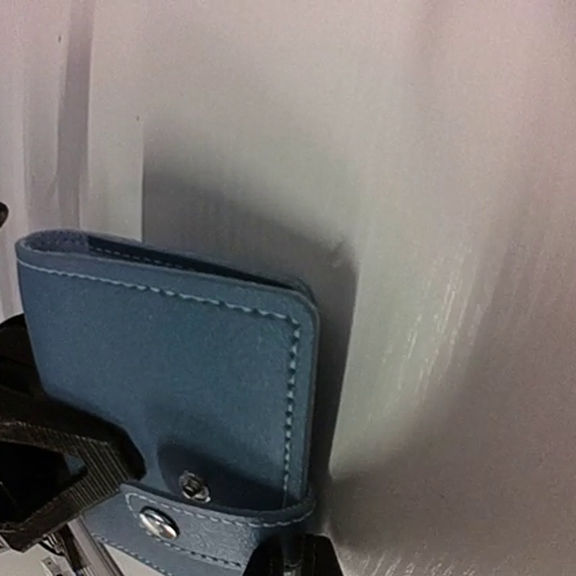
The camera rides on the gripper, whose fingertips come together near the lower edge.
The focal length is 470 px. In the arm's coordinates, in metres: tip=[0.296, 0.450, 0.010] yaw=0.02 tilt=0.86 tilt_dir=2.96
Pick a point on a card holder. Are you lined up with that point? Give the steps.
Card holder: at (185, 349)
Going straight down, the gripper lands at: (290, 558)
Error right in the picture ~ -0.018 m
Error up in the picture ~ 0.047 m
Picture right, in the arm's axes = (cos(yaw), sin(yaw)) = (cos(0.02), sin(0.02)) = (1.000, 0.020)
Picture up, in the arm's axes = (-sin(yaw), cos(yaw)) = (-0.020, 1.000)
Move = error right * picture right + error up * picture up = -0.018 * (1.000, 0.020) + 0.047 * (-0.020, 1.000) = (-0.019, 0.047) m
Target = tip + move = (0.296, 0.450) + (-0.019, 0.047) = (0.277, 0.497) m
Distance to move = sqrt((-0.019)**2 + 0.047**2) = 0.051 m
Lined up (within 0.02 m)? 0.051 >= 0.02, so no
